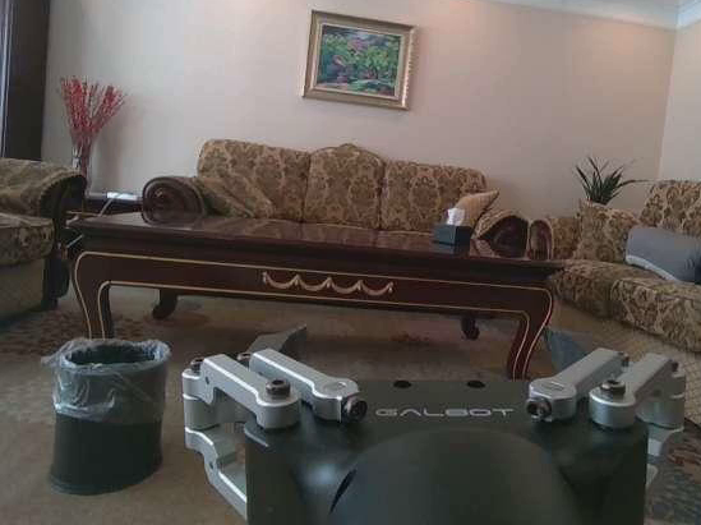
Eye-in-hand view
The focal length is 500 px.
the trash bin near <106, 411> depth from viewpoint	105.0 cm.
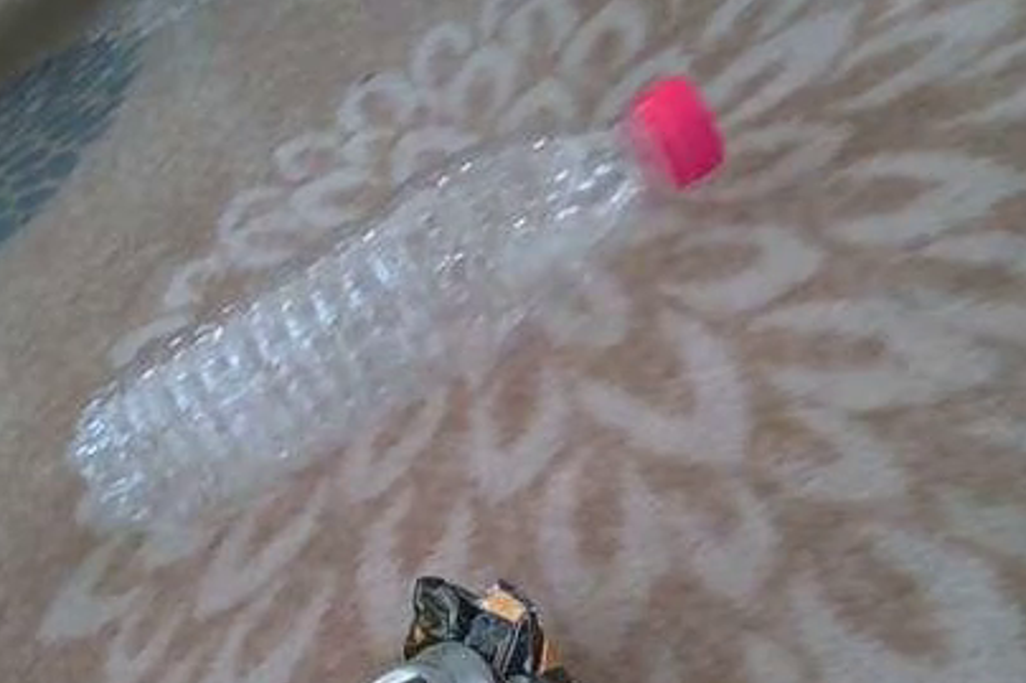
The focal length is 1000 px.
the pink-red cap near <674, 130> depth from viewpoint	29.6 cm.
